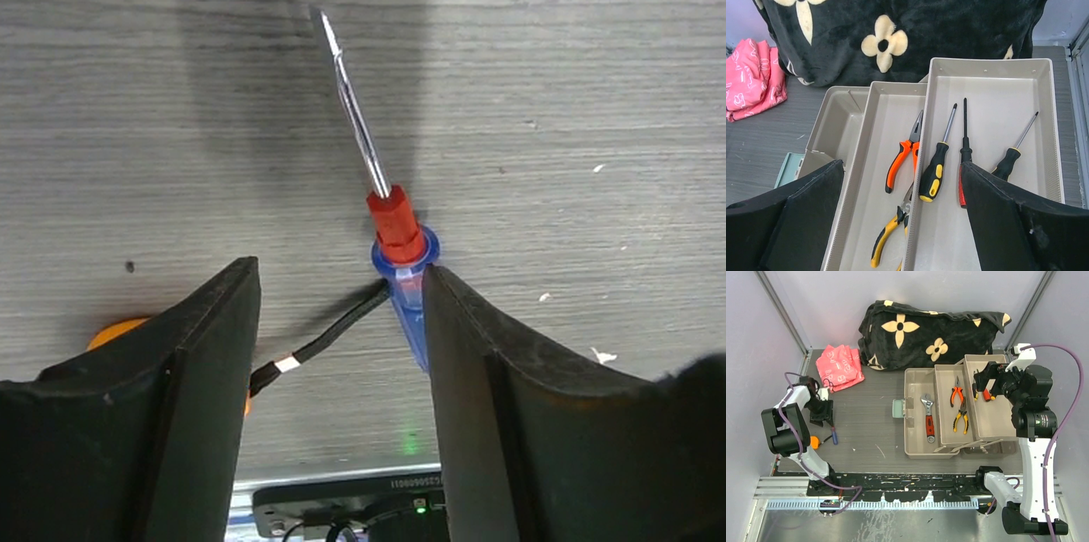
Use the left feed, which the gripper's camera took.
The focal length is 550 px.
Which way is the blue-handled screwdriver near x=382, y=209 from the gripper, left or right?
right
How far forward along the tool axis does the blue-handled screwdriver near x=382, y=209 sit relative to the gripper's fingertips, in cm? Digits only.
1.8
